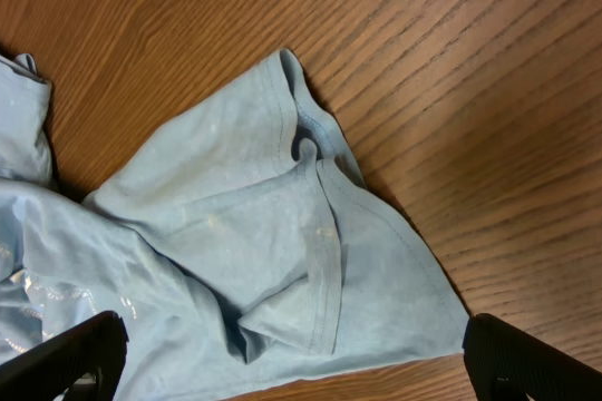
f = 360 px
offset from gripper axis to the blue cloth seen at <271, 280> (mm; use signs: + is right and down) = (-16, 81)
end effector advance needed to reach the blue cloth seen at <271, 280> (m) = 0.129
